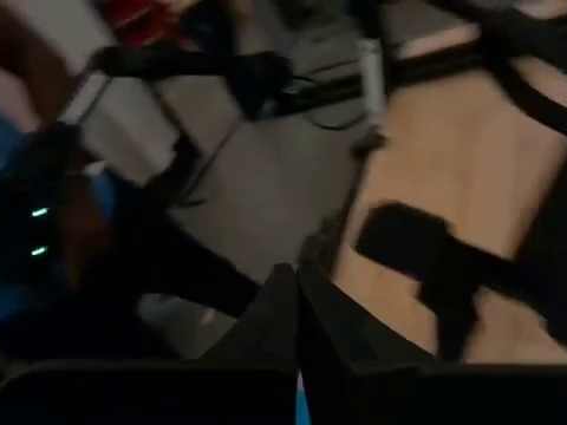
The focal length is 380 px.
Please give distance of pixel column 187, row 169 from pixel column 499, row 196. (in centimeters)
245.9 cm

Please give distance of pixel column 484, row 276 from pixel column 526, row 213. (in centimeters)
30.4 cm

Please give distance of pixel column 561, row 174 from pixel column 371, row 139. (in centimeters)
50.3 cm

